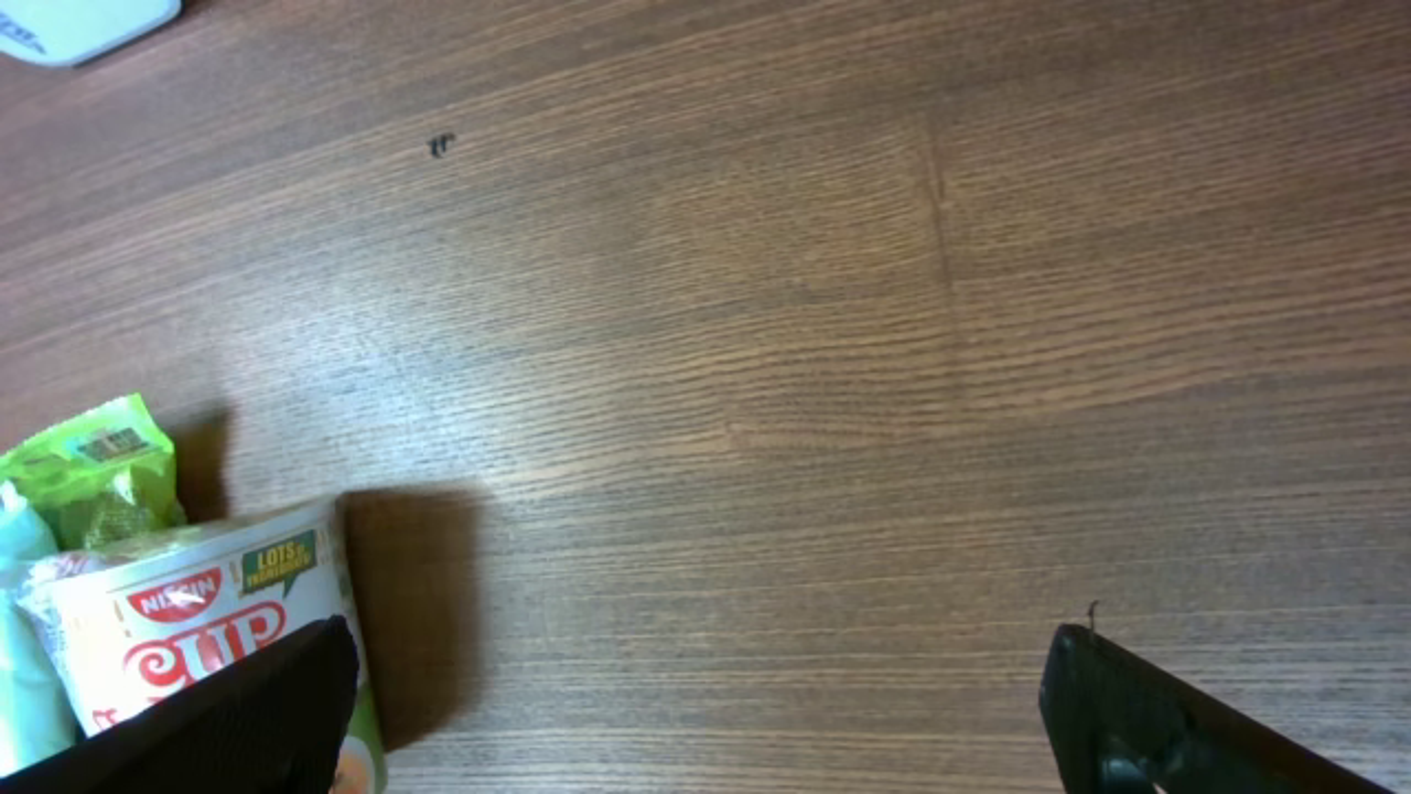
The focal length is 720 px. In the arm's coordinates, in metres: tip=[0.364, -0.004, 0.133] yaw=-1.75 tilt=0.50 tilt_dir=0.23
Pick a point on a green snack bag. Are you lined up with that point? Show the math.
Green snack bag: at (91, 473)
Spot straight below the gripper: (795, 514)
Offset right in the picture ≈ -0.262 m
Offset up in the picture ≈ 0.008 m
Picture right, in the arm's axes = (cos(yaw), sin(yaw)) = (cos(-1.75), sin(-1.75)) = (-0.178, -0.984)
Picture up, in the arm's axes = (-sin(yaw), cos(yaw)) = (0.984, -0.178)
Move = offset right * picture right + offset up * picture up = -0.262 * (-0.178, -0.984) + 0.008 * (0.984, -0.178) = (0.055, 0.256) m
Target = tip + move = (0.364, -0.004) + (0.055, 0.256) = (0.419, 0.252) m
Length of the move = sqrt(0.055^2 + 0.256^2) = 0.262 m
Lined up (within 0.02 m)? 0.262 >= 0.02, so no
